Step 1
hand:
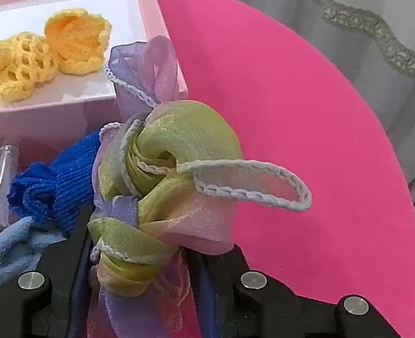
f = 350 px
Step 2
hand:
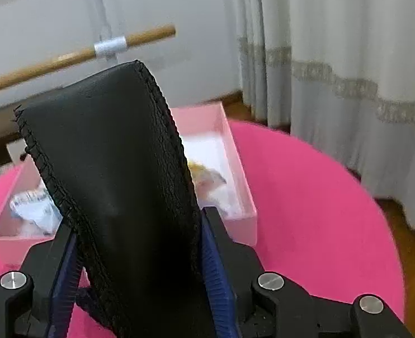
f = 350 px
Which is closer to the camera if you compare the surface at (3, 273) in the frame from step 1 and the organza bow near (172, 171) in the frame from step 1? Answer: the organza bow near (172, 171) in the frame from step 1
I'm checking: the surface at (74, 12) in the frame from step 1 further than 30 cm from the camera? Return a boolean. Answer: false
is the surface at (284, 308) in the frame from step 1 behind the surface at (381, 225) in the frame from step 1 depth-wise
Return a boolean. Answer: false
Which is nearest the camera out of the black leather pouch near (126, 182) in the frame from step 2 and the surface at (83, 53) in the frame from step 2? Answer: the black leather pouch near (126, 182) in the frame from step 2
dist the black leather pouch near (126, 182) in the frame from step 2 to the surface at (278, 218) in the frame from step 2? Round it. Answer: approximately 30 cm
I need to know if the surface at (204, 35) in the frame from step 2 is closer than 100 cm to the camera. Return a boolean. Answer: false
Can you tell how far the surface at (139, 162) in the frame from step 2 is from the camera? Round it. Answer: approximately 10 cm
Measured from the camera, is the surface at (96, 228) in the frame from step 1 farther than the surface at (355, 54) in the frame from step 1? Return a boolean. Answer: false
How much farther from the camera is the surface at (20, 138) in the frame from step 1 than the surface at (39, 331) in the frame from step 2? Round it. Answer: 10 cm
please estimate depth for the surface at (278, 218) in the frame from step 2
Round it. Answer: approximately 38 cm
